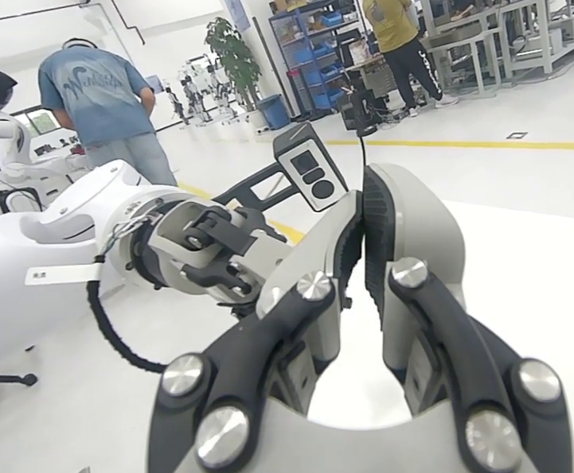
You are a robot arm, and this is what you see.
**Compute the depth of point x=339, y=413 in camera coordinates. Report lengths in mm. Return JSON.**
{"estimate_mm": 434}

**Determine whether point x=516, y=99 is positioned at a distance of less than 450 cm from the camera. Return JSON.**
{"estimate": true}

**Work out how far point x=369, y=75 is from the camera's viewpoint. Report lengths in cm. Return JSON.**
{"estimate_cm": 378}

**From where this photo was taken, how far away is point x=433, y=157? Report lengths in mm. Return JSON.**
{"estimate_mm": 2620}

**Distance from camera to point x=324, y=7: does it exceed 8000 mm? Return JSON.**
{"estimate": false}

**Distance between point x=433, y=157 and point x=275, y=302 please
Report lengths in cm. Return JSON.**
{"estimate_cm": 287}

